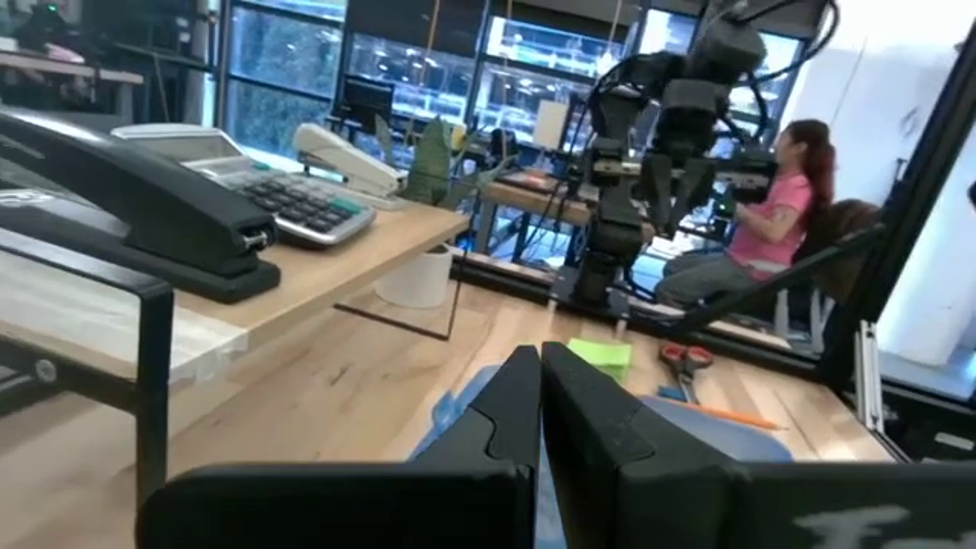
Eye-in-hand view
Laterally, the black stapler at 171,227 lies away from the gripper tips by 15 cm left.
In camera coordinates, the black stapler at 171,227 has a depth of 21 cm.
